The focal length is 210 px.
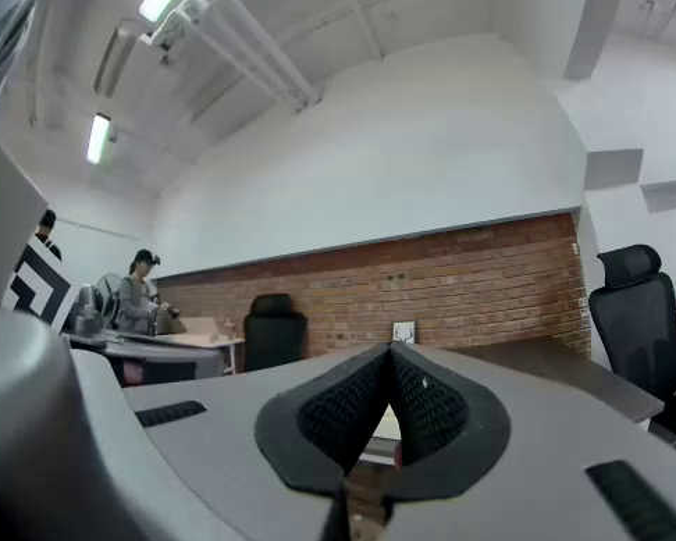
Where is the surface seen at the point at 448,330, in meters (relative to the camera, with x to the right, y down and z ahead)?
(0.591, 0.348, 1.041)

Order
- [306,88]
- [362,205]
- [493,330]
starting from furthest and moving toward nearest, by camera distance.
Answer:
[306,88]
[362,205]
[493,330]

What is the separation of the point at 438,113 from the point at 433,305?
3.926 ft

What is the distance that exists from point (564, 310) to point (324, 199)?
159.8 centimetres

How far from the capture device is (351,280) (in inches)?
54.49

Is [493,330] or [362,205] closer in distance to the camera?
[493,330]

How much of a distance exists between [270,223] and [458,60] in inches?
75.65

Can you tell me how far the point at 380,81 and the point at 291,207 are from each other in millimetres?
1227

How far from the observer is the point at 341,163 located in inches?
52.53

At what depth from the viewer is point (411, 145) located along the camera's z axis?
1071 mm

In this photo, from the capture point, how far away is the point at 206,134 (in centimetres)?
232.4

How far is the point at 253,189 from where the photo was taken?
1.834 m

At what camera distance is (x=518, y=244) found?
853 millimetres

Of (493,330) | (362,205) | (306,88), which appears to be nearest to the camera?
(493,330)

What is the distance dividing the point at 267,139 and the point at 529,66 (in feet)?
7.573

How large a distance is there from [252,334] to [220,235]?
1084mm

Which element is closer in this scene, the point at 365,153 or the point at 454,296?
the point at 454,296

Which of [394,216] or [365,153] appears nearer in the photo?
[394,216]

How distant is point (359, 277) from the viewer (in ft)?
4.439

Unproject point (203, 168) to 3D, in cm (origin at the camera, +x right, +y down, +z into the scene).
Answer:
(-193.1, -132.0, 259.8)

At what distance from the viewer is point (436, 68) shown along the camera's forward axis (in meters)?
0.990

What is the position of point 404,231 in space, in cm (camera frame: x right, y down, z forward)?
(35.3, -20.8, 107.5)

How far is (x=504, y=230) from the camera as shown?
895 millimetres
